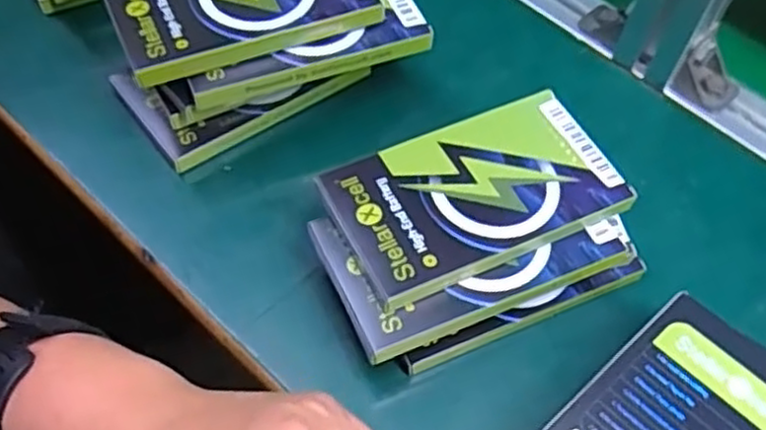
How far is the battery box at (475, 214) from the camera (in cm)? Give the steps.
Opposite edges: (351, 247), (595, 142)
True size ≈ 12.8 cm
Size in pixels = √((595 - 351)² + (247 - 142)²) = 266 px
Focal length ≈ 720 px
Depth = focal length × true size / size in pixels = 720 × 12.8 / 266 = 34.6 cm
